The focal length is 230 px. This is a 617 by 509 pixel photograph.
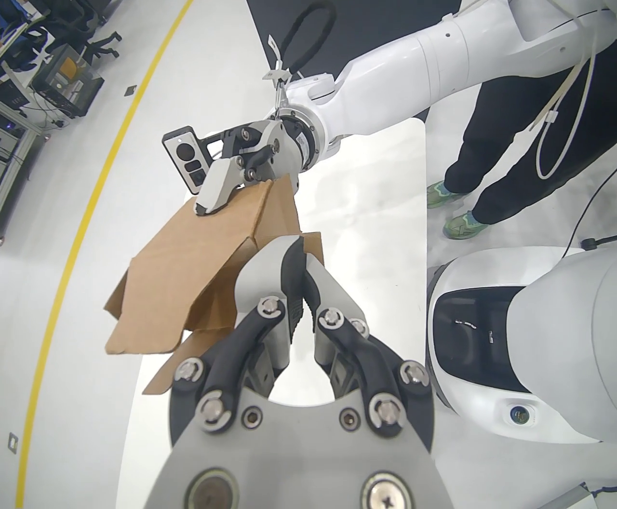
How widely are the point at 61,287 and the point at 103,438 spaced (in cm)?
103.6

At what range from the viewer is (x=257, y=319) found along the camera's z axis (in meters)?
0.09

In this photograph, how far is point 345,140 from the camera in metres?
0.55

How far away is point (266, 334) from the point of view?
83mm

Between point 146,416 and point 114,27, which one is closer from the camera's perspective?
point 146,416

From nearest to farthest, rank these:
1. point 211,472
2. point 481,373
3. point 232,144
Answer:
1. point 211,472
2. point 232,144
3. point 481,373

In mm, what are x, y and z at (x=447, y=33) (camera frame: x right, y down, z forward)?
(155, -236, 220)

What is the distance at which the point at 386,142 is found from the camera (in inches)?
20.70

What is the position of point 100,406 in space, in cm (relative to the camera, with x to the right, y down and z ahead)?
(-116.4, 86.5, 123.7)

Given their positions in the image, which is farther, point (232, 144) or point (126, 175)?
point (126, 175)

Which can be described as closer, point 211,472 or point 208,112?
point 211,472

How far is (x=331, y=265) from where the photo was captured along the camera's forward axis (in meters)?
0.48

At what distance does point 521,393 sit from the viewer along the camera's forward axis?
0.59m

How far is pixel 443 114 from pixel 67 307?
2659 mm

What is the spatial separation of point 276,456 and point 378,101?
320mm

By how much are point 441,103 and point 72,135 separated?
3.04 meters

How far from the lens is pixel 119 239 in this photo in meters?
1.50

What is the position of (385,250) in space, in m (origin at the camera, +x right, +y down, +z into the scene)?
(0.172, -0.013, 0.464)

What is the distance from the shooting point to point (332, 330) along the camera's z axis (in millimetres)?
85

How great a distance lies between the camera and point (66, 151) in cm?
191.4

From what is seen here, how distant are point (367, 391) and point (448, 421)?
1.18 metres

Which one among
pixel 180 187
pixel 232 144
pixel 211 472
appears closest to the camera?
pixel 211 472

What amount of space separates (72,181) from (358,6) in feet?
7.68
